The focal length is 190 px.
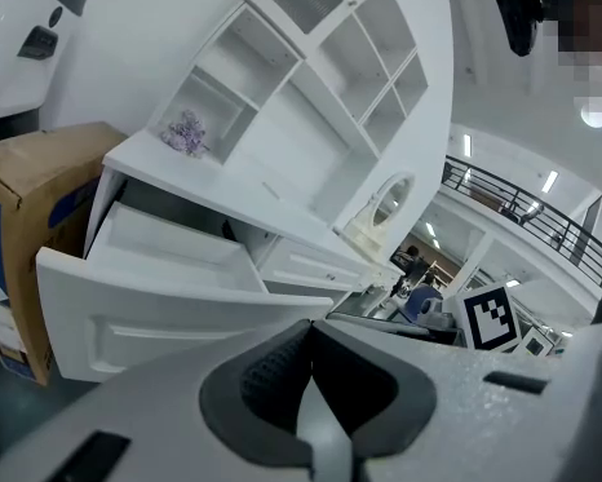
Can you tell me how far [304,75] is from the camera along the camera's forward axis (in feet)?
2.109

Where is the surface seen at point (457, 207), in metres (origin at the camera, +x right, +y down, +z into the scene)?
(3.443, -0.696, 3.531)

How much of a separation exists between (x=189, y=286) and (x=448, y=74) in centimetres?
249.3

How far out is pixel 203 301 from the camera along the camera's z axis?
176mm

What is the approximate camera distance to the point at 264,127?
2.755 ft

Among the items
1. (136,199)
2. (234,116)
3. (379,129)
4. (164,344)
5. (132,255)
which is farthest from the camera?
(379,129)

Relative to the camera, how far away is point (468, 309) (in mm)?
136

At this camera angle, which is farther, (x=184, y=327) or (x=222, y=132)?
(x=222, y=132)

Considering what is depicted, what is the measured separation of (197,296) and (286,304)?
0.387 feet

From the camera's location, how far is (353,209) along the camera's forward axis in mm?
1580

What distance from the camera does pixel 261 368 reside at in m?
0.071

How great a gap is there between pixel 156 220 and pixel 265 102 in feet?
1.693

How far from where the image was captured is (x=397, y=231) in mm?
2285

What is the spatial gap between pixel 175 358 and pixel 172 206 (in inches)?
30.27

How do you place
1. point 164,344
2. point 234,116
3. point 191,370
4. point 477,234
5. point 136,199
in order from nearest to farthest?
point 191,370 < point 164,344 < point 136,199 < point 234,116 < point 477,234

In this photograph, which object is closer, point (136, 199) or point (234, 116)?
point (136, 199)

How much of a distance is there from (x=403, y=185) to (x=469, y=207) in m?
2.952

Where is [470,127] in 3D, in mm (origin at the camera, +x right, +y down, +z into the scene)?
(4644, -3045, 3752)

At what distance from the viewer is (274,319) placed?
26.0 centimetres

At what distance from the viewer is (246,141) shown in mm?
837

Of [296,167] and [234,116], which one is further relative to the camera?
[296,167]

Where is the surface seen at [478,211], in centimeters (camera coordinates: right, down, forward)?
(370.3, -56.8, 317.4)

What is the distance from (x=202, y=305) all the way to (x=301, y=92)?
1.026 metres
